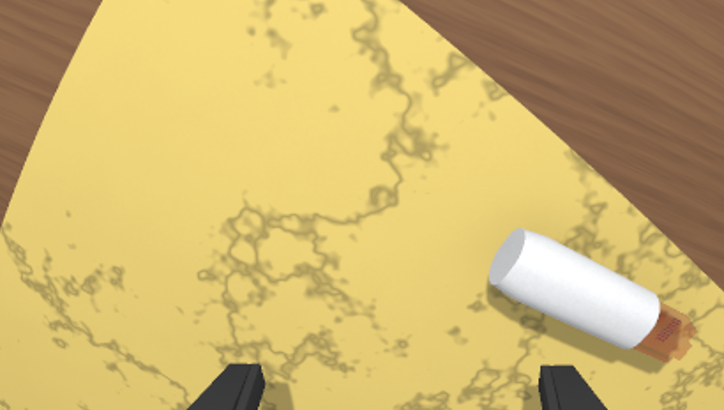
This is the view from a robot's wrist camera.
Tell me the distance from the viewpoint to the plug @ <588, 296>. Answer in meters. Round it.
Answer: 0.12 m
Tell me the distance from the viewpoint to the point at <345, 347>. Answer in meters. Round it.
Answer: 0.14 m
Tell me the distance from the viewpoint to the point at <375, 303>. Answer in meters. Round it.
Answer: 0.14 m
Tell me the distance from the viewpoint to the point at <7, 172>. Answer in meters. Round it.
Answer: 0.13 m
